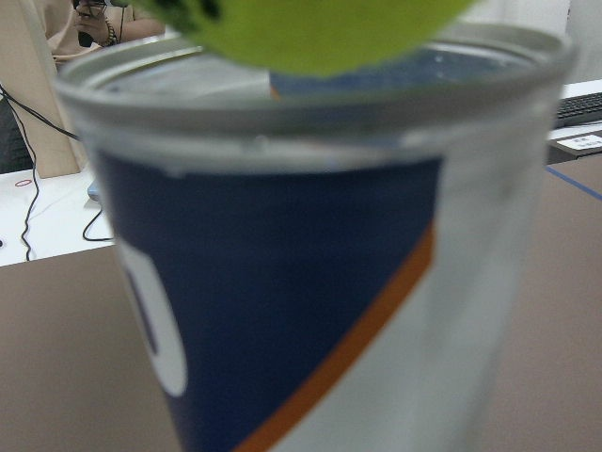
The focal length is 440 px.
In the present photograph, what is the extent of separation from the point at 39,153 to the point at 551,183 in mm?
1026

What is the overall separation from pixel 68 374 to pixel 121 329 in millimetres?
55

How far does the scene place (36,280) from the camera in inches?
18.35

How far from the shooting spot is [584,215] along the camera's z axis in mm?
475

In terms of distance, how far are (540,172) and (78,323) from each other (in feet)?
1.840

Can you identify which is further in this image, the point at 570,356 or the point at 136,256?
the point at 570,356

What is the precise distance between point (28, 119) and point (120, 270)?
0.699 metres

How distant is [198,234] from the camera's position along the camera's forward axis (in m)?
0.162

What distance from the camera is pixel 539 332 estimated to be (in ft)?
1.103

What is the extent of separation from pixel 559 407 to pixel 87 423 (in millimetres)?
317

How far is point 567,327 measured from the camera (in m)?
0.338

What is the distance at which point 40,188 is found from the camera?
0.978 meters

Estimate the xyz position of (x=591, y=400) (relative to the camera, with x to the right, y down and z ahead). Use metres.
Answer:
(0.188, 0.112, 0.281)

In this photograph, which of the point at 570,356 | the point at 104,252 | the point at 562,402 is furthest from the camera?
the point at 104,252

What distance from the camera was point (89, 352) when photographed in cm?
36.3

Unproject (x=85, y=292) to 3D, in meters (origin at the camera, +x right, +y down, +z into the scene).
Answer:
(-0.218, 0.065, 0.439)

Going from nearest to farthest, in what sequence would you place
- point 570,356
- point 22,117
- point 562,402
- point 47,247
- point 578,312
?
point 562,402, point 570,356, point 578,312, point 47,247, point 22,117

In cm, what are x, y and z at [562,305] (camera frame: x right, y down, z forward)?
(21.5, 6.4, 35.9)

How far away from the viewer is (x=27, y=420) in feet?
1.019

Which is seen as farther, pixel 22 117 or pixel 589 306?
pixel 22 117

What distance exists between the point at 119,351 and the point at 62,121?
0.830 meters

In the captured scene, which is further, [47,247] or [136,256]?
[47,247]

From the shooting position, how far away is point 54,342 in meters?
0.379
